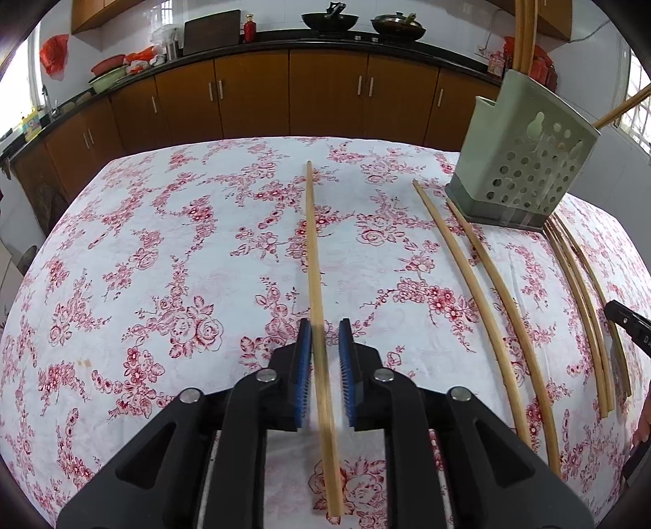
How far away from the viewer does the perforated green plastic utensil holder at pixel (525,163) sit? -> 0.147m.
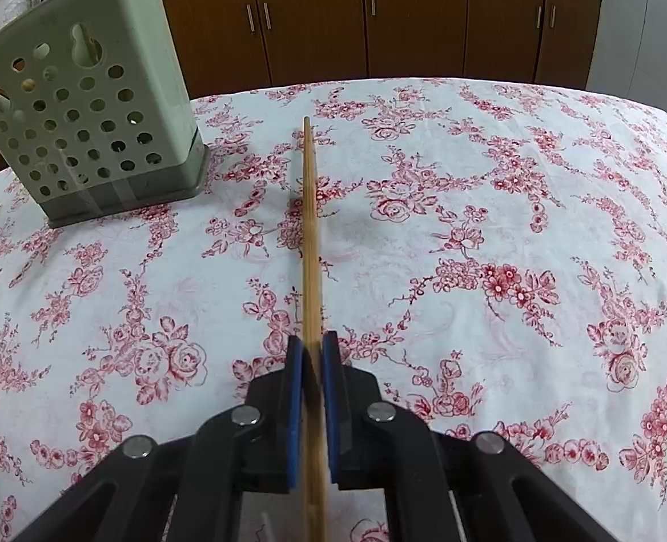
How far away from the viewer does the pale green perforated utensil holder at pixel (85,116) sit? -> 0.140m.
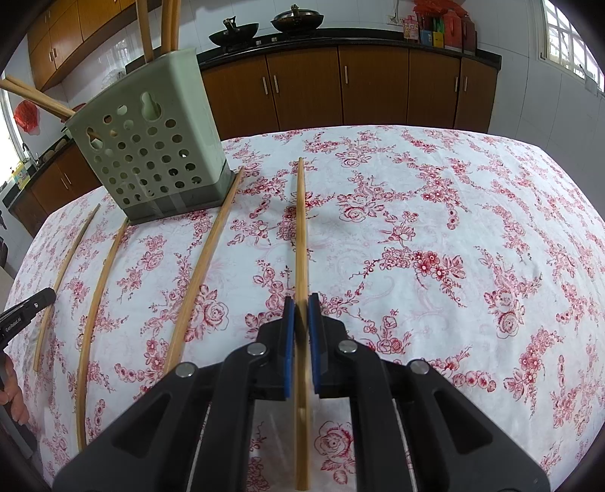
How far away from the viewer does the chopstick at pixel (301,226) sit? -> 0.169m.
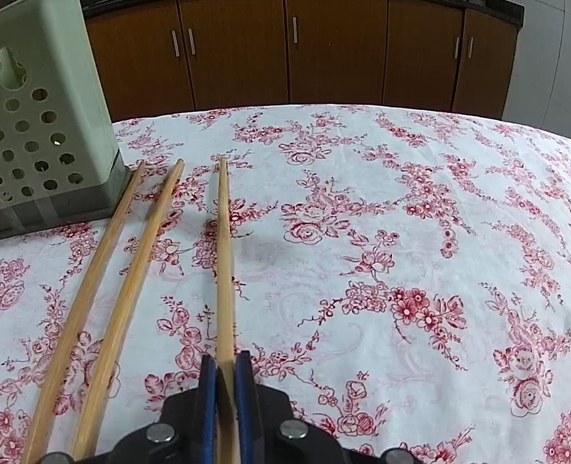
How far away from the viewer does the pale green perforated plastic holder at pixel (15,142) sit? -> 0.144m.
